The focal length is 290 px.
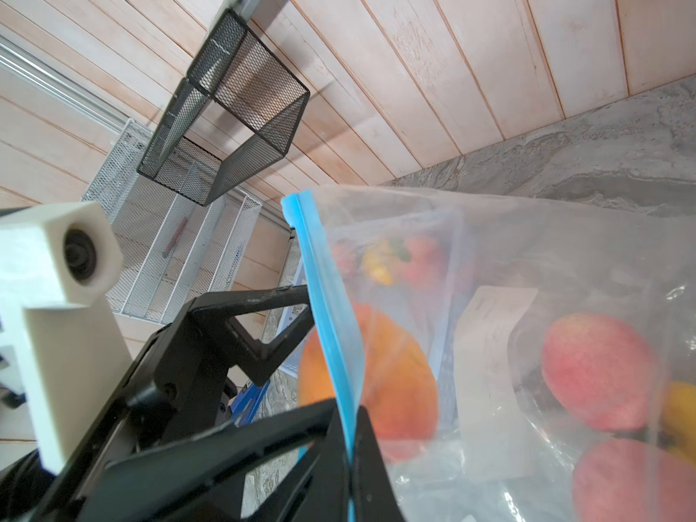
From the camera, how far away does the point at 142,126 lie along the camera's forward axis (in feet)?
2.125

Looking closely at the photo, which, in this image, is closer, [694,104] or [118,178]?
[694,104]

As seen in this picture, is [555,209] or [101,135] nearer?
[555,209]

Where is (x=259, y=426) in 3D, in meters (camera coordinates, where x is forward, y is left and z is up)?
(0.090, 0.027, -0.047)

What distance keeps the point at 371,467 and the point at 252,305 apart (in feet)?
0.404

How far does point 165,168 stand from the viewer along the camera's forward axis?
1.949ft

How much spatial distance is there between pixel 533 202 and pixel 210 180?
24.58 inches

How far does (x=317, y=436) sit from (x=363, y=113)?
1.649ft

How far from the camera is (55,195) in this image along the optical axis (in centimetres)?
61.0

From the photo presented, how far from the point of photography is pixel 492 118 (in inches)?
17.31

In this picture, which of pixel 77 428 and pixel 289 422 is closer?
pixel 289 422

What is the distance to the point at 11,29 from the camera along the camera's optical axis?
533 millimetres

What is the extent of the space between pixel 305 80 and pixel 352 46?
104 mm

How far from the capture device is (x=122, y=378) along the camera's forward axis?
0.134 metres

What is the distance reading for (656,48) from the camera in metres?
0.306

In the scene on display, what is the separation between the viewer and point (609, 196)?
0.325 metres

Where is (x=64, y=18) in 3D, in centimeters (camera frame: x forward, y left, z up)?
(48.5, 46.9, 37.6)

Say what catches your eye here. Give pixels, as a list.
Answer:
- orange-red peach (386, 380)
